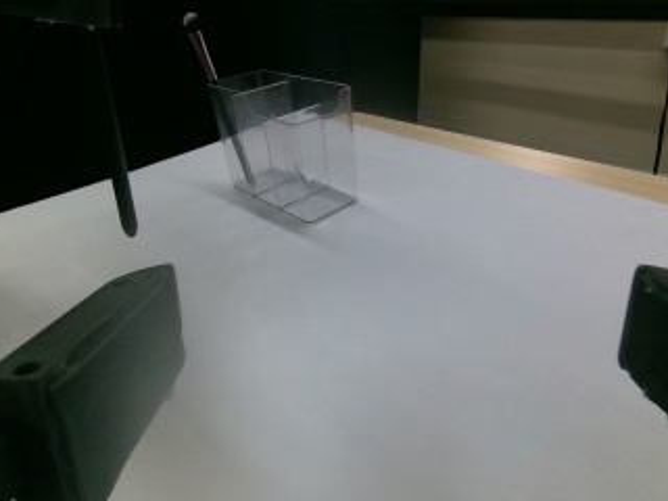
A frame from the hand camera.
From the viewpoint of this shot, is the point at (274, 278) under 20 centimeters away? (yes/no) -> No
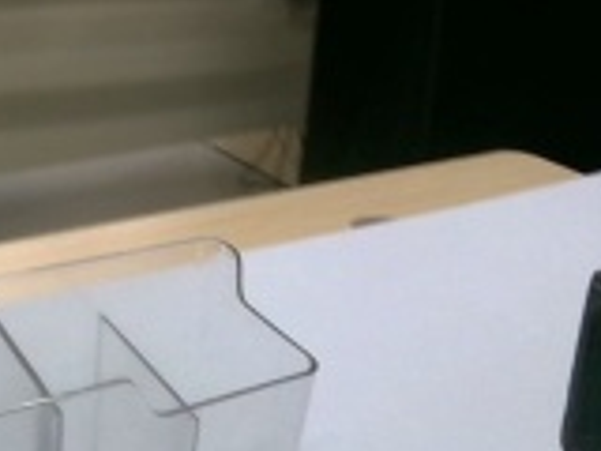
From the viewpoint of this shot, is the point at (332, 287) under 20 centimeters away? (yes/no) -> No
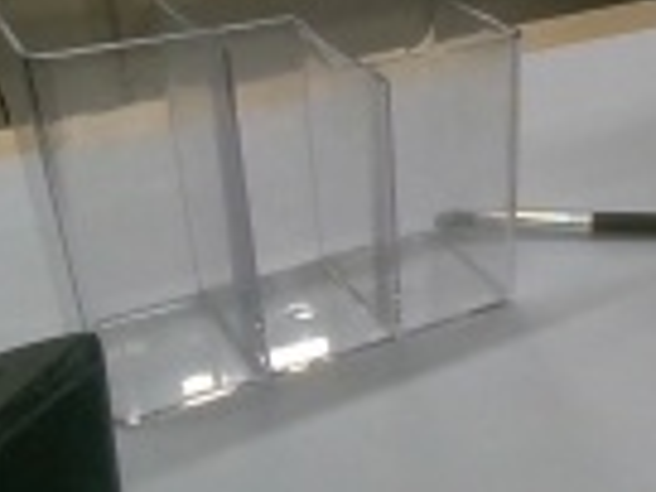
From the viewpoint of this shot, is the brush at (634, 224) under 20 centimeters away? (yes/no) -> No
